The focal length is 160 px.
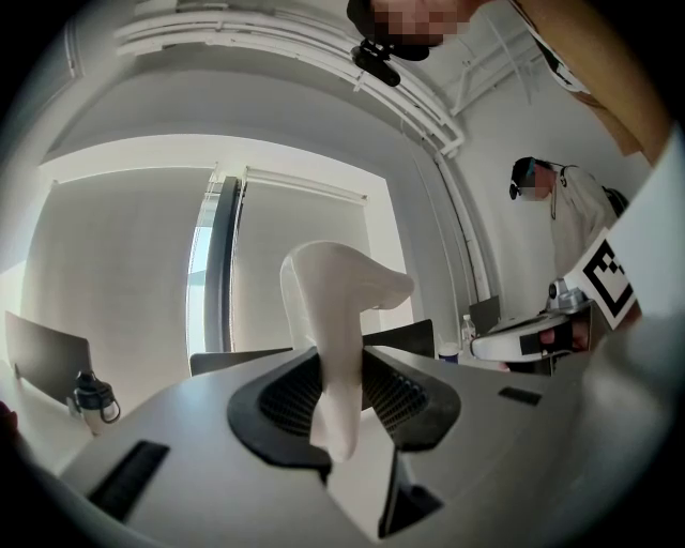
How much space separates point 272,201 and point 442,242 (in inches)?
43.90

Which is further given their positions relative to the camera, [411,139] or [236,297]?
[411,139]

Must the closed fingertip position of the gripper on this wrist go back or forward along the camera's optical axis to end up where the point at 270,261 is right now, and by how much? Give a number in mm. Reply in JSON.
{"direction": "forward", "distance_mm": 523}

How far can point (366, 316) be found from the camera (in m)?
0.788

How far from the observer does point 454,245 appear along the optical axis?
45.43 inches

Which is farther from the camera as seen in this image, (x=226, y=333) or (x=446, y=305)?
(x=446, y=305)

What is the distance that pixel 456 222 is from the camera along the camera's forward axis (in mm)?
1342

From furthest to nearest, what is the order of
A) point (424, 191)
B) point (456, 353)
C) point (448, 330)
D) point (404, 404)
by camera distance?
point (424, 191) → point (448, 330) → point (456, 353) → point (404, 404)

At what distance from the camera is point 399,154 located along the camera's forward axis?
3.631 feet

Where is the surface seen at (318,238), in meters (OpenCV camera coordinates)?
(-0.118, -0.163, 0.765)

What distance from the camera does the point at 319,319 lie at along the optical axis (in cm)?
9.0

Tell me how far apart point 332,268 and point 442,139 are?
2337 millimetres

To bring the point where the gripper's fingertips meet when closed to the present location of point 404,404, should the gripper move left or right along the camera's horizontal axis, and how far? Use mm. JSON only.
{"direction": "right", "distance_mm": 18}

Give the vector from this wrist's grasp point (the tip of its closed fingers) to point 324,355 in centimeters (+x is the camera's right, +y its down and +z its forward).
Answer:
(-1.9, -0.3, -2.1)

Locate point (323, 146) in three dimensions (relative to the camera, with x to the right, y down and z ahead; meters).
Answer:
(-0.094, -0.619, 0.673)

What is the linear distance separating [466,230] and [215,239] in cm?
191.8

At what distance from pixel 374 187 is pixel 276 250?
0.677 meters

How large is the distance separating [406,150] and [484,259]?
4.163ft

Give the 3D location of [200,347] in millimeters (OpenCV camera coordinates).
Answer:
(-517, 276, 441)

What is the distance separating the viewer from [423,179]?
1.191 m

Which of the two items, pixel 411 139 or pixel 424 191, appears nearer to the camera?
pixel 424 191

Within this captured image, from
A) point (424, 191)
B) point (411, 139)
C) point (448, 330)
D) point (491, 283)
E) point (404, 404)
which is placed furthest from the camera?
point (411, 139)

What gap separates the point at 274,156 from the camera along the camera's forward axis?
60.4cm

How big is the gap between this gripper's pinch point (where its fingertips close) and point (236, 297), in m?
0.598

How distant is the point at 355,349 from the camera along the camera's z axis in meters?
0.094

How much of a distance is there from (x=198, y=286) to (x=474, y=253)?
1.951m

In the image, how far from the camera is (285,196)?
728 mm
